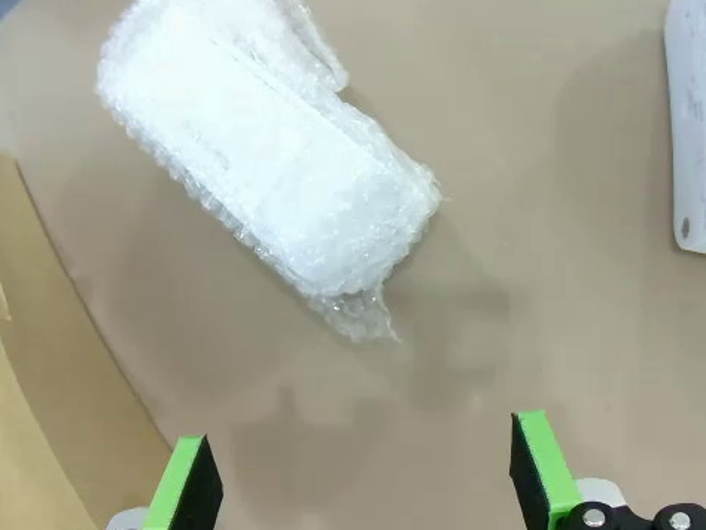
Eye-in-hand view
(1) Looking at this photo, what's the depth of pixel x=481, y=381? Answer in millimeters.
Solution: Approximately 238 millimeters.
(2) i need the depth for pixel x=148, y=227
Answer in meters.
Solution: Approximately 0.276 meters.
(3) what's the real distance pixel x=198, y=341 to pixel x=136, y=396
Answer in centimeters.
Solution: Approximately 4.7 centimeters.
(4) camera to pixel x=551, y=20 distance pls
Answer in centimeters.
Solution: Approximately 25.6 centimeters.
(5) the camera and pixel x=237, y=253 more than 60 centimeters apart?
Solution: No.
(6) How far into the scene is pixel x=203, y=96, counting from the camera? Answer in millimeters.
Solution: Approximately 187 millimeters.
